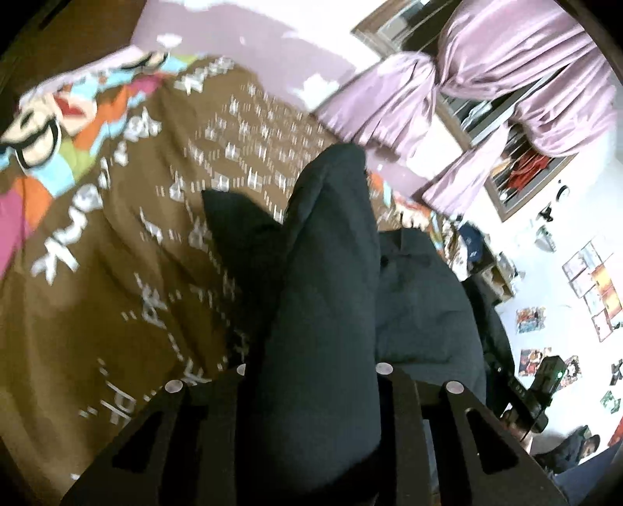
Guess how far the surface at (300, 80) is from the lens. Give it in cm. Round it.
~80cm.

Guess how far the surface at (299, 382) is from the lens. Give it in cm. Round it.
~7cm.

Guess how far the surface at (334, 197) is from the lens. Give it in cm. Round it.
~14cm.

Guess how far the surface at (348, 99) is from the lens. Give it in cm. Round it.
~84cm.

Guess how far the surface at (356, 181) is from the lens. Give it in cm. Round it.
~16cm.

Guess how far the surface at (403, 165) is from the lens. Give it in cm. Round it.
~116cm.

